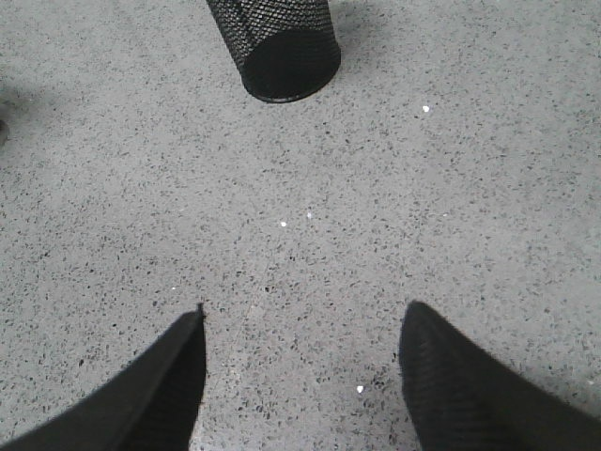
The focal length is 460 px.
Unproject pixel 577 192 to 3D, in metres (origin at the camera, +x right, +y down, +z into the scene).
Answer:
(0.156, -0.013, 0.265)

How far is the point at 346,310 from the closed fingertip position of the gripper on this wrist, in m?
0.147

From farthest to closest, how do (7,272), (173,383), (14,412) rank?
(7,272) → (14,412) → (173,383)

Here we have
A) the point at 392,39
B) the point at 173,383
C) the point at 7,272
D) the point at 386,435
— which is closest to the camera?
the point at 173,383

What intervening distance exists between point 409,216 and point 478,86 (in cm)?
11.2

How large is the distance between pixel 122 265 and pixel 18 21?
37.3cm

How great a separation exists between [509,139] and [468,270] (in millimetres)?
95

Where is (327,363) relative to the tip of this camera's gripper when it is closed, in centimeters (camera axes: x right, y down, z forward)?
(1.2, 4.7, 13.1)

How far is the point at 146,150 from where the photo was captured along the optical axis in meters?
0.362

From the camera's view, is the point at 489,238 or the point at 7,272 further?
the point at 7,272

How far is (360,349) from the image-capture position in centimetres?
24.8

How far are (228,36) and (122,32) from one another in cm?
19.1

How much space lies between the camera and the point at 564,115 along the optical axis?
293mm

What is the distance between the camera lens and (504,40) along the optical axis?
337mm

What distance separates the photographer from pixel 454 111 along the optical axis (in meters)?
0.314

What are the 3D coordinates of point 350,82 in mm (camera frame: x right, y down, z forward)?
(36, -101, 351)

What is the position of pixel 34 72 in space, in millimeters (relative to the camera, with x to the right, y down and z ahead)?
(-263, -139, 452)

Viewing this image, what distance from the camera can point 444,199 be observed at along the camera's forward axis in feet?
0.925

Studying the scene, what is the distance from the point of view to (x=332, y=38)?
353 mm

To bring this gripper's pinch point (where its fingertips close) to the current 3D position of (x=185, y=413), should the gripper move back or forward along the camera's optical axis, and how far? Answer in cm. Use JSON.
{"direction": "back", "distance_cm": 2.3}

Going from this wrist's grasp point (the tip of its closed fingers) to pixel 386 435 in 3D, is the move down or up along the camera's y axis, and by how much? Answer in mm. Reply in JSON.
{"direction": "down", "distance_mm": 75}

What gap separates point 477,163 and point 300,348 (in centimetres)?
15.7

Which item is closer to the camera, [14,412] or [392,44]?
[14,412]

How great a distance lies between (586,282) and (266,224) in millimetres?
184

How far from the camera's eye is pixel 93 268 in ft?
1.036

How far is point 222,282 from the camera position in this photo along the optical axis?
288 mm

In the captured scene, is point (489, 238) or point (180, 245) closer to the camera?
point (489, 238)
